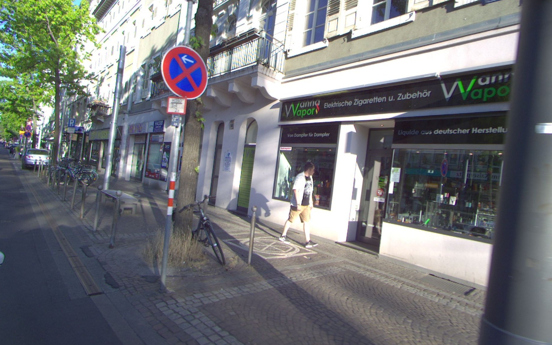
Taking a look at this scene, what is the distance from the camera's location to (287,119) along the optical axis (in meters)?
8.92

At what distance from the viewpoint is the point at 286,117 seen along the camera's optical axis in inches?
353

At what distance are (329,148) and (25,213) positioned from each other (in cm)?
771

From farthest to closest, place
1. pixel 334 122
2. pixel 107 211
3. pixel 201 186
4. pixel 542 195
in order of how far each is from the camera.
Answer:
pixel 201 186
pixel 107 211
pixel 334 122
pixel 542 195

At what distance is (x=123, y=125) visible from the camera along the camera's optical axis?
20828 mm

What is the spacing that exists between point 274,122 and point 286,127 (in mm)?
605

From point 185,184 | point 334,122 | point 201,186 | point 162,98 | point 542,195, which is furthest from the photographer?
point 162,98

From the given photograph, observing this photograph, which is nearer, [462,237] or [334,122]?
[462,237]

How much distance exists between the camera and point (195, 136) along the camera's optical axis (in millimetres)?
4786

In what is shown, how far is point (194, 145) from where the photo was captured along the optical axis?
480 cm

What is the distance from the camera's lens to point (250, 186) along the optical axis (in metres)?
10.5

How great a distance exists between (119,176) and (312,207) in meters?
18.1

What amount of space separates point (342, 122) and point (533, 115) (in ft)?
19.0

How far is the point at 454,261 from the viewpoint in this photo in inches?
210

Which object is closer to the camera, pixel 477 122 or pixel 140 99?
pixel 477 122

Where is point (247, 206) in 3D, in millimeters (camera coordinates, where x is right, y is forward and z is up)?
(-999, 10479, -1176)

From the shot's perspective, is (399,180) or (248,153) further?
(248,153)

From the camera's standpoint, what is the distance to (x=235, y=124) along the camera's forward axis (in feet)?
35.9

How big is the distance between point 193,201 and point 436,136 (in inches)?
190

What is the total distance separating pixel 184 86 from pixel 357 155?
5001 millimetres

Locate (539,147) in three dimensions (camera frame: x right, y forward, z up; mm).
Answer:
(1447, 1600, 130)

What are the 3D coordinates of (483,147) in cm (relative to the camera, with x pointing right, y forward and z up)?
(369, 517, 43)

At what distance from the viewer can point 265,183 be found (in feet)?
31.1
